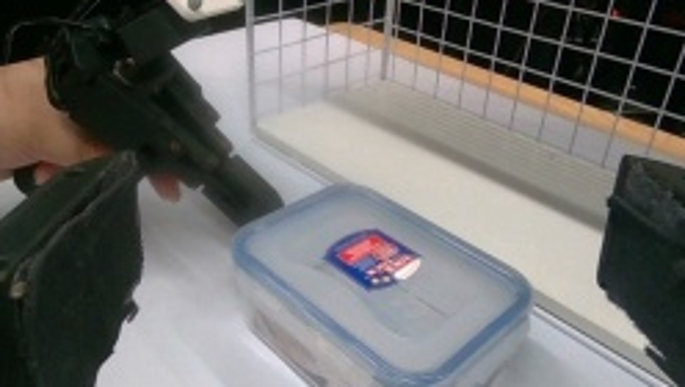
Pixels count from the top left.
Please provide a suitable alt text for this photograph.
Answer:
A clear plastic container with a labelled lid stands near a white wire rack as a hand holds a black device.
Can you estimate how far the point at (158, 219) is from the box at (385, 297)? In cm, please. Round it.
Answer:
About 18 centimeters
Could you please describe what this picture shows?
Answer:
The picture shows a translucent lidded container with a red and blue label, a hand holding a black device beside it, a wire grid structure behind it, and dark gripper fingers at the edges.
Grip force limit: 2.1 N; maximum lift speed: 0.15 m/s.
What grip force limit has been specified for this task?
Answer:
2.1 N
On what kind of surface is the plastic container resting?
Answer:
It is resting on a plain white surface.
